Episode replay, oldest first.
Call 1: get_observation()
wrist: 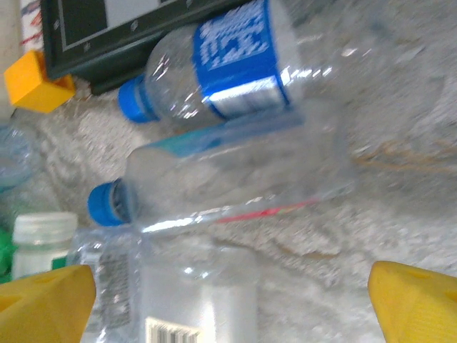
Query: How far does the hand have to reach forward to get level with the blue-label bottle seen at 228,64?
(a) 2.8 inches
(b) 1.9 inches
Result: a
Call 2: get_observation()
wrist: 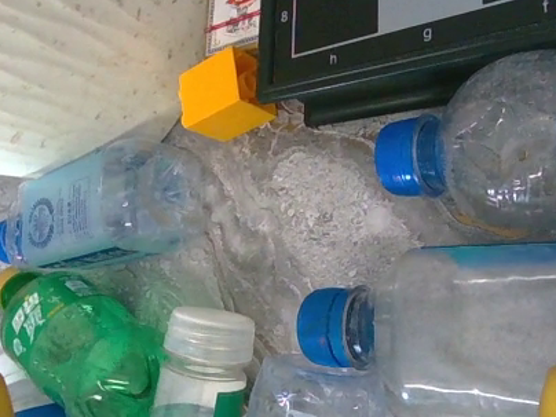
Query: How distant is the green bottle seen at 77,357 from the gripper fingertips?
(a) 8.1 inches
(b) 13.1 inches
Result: a
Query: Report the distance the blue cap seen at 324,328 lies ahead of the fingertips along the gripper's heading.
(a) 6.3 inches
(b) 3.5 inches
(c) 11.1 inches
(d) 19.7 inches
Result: b
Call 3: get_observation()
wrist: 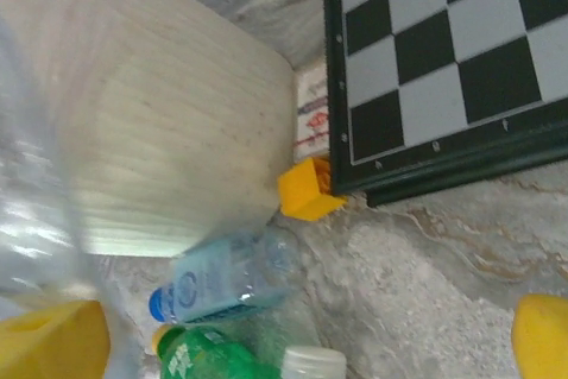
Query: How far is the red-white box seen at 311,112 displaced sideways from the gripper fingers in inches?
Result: Right by 0.2 inches
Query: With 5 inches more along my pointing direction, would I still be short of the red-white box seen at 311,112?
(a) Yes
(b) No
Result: a
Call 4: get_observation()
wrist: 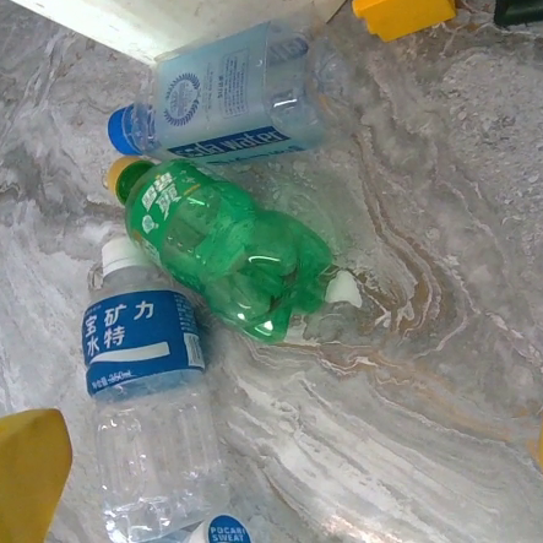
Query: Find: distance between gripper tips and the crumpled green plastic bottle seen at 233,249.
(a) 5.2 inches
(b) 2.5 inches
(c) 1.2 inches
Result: a
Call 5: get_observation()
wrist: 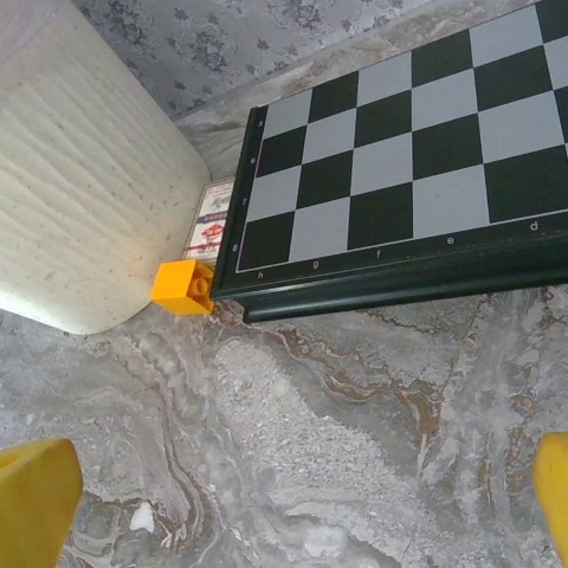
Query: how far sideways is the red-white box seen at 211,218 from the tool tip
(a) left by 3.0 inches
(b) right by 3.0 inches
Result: a
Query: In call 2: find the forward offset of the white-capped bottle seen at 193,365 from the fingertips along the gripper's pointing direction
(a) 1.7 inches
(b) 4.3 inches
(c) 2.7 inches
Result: b
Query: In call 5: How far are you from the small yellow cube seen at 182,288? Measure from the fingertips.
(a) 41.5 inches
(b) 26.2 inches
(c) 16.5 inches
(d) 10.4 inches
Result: d
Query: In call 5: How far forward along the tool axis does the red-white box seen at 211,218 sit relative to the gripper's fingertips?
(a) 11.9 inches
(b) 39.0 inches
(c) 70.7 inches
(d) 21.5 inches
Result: a
